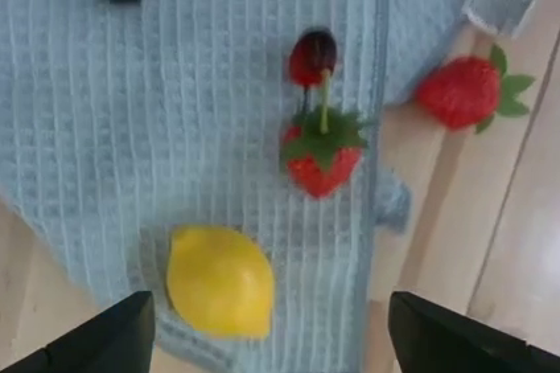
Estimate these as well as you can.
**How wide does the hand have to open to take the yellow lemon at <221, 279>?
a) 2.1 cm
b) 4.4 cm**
b

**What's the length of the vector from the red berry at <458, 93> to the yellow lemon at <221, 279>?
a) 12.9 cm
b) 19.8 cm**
a

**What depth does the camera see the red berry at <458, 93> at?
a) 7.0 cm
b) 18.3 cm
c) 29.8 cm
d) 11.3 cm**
b

